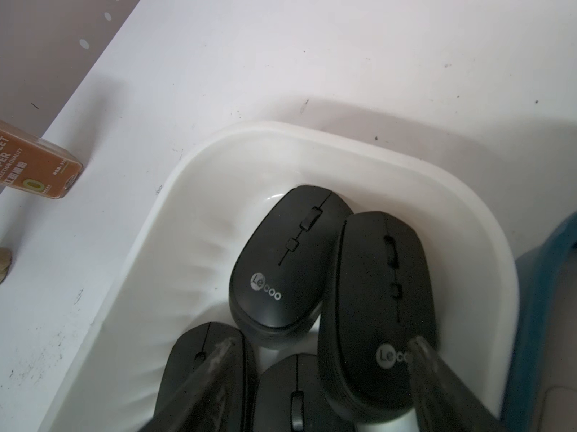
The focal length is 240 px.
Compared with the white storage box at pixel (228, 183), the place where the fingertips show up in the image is lower.
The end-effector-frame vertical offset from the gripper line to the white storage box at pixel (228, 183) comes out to 0.04 metres up.
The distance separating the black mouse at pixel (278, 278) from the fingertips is 0.05 metres.
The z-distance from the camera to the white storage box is 0.15 metres.
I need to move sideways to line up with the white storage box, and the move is 0.06 metres left.
